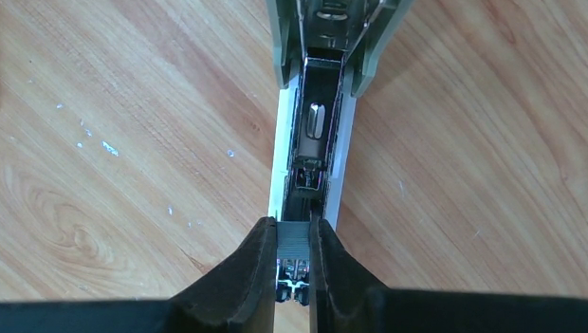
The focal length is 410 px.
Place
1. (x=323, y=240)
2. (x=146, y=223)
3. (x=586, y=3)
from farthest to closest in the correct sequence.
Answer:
(x=146, y=223), (x=586, y=3), (x=323, y=240)

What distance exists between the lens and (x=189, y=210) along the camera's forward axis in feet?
0.61

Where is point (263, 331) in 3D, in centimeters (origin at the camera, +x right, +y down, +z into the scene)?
(-0.7, 3.9, 9.4)

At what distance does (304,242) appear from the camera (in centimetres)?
14.8

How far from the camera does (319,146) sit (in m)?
0.14

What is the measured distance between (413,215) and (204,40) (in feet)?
0.38

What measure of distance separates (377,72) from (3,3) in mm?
152

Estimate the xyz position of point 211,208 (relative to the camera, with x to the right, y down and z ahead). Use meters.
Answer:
(-0.038, 0.019, 0.184)

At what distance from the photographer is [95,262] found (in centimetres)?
19.6

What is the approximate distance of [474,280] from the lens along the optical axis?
0.19m

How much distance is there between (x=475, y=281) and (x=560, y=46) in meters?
0.11

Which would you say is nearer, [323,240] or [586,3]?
[323,240]

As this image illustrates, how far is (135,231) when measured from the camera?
0.622ft

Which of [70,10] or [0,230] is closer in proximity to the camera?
[70,10]

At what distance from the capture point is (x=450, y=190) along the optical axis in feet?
0.58

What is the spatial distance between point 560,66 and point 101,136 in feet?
0.62

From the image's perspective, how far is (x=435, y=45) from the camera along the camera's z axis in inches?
6.27

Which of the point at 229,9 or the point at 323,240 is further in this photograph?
the point at 229,9

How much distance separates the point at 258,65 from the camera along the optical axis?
6.50 inches

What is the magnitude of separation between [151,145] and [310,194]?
76 mm

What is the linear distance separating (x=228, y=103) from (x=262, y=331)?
103mm

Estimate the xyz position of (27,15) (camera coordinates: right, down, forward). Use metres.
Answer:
(-0.107, -0.061, 0.164)

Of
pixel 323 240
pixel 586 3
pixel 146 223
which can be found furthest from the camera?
pixel 146 223
